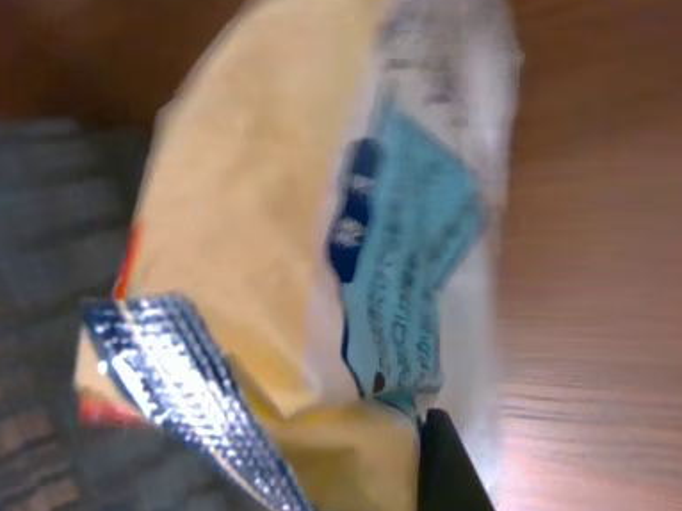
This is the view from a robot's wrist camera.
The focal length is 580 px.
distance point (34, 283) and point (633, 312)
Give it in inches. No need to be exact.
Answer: 12
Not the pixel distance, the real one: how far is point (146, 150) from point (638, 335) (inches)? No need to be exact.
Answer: 12
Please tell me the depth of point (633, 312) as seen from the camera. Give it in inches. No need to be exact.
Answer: 8
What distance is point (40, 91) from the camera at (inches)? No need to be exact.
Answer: 19
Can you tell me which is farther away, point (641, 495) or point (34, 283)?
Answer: point (34, 283)
